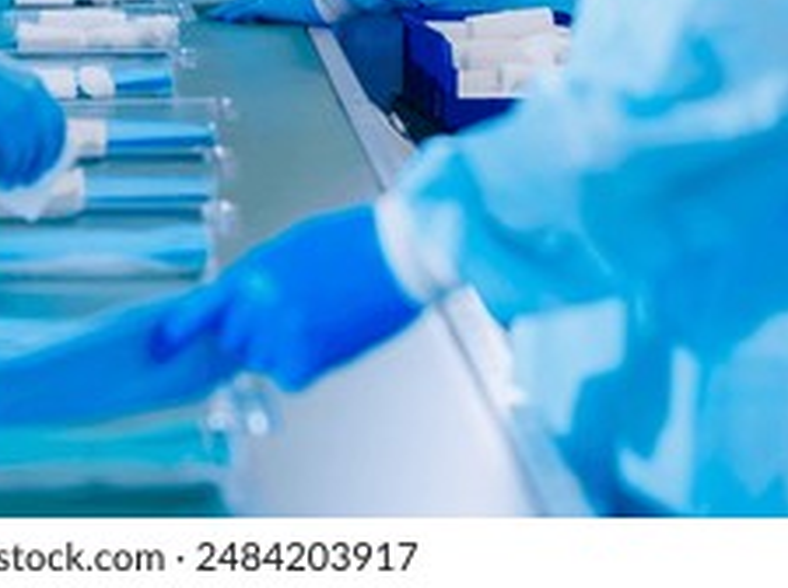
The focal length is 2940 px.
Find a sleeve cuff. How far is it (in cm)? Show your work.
Location: (418, 246)
Opposite edges: (390, 194), (443, 295)
Span in pixels = sqrt((443 - 390)^2 + (295 - 194)^2) = 114 px
Real span: about 7.4 cm
Distance = focal length * real span / span in pixels = 2940 * 7.4 / 114 = 190.8 cm
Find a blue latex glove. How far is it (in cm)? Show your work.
Location: (295, 302)
Opposite edges: (155, 348), (390, 271)
Span in pixels = sqrt((390 - 155)^2 + (348 - 271)^2) = 247 px
Real span: about 16.0 cm
Distance = focal length * real span / span in pixels = 2940 * 16.0 / 247 = 190.4 cm
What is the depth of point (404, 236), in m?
1.906
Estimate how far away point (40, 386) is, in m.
1.929
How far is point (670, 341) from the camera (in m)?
1.965
